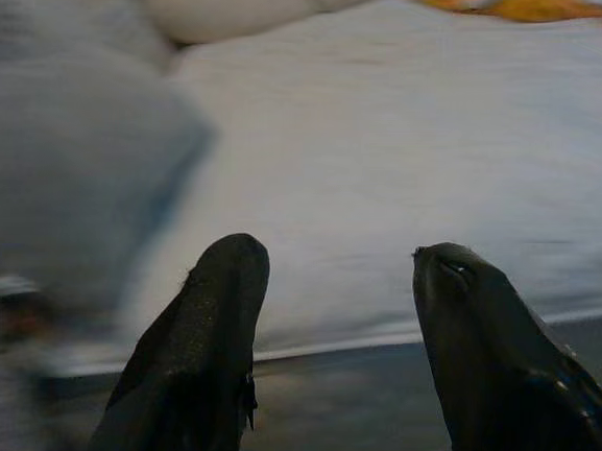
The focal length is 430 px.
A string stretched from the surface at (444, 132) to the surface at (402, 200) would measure 14.9 cm.
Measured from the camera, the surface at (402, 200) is 42.5 cm away.
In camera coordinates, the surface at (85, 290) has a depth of 36.0 cm.
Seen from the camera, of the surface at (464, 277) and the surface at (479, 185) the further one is the surface at (479, 185).
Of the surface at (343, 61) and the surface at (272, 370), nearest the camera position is the surface at (272, 370).
